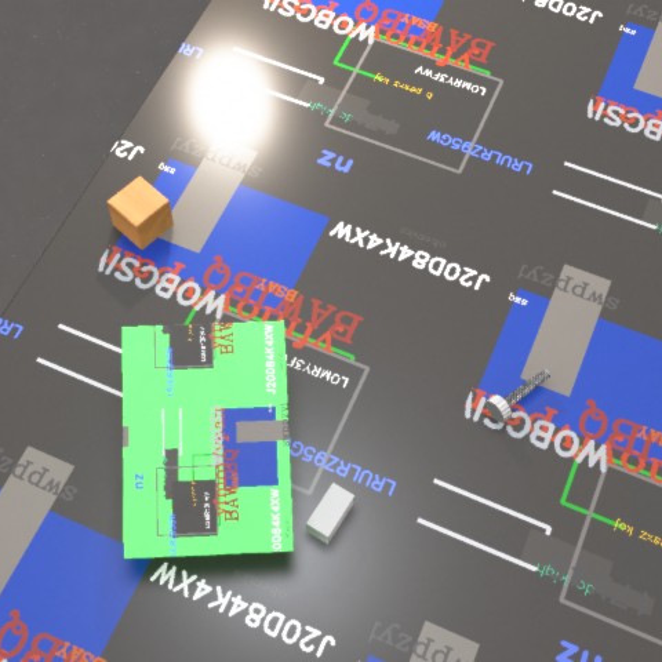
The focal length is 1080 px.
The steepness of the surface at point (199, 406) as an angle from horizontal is 16 degrees.
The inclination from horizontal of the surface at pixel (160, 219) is 90 degrees.
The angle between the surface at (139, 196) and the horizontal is 0 degrees.
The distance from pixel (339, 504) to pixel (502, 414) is 0.17 m.
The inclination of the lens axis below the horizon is 62 degrees.
